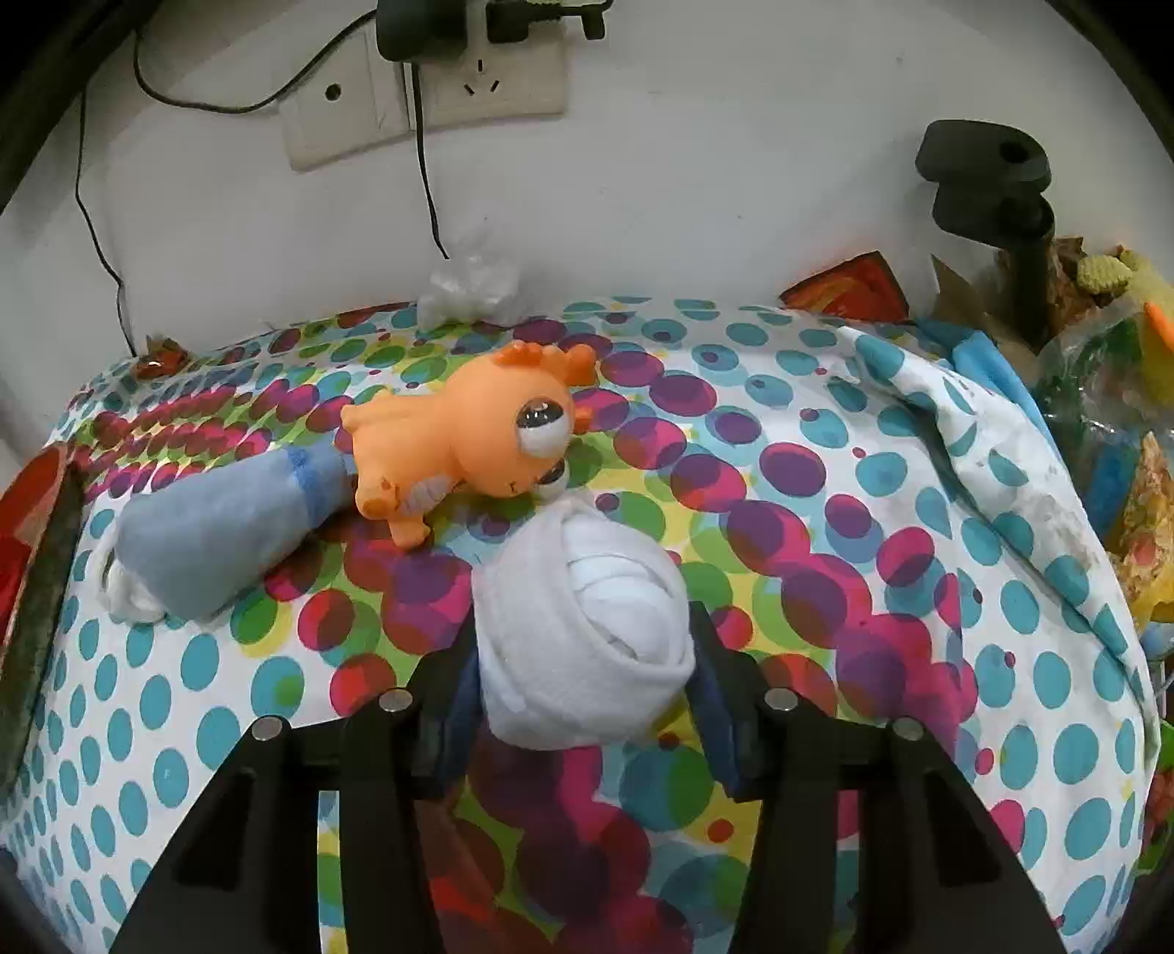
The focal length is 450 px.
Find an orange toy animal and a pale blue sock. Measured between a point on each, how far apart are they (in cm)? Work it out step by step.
Orange toy animal: pixel (471, 442), depth ≈ 12.5 cm
Pale blue sock: pixel (212, 537), depth ≈ 11.3 cm
Gap in the image plane ≈ 9.7 cm
Depth gap = 12.5 − 11.3 = 1.2 cm
Distance = √(gap in the image plane² + depth gap²) = √(9.7² + 1.2²) = 9.8 cm
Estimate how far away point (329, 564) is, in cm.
14.3
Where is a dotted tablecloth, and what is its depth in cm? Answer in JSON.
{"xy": [845, 588], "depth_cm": 12.9}
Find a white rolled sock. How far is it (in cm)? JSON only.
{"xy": [587, 622], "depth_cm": 8.1}
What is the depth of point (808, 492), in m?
0.155
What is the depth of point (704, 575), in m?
0.136
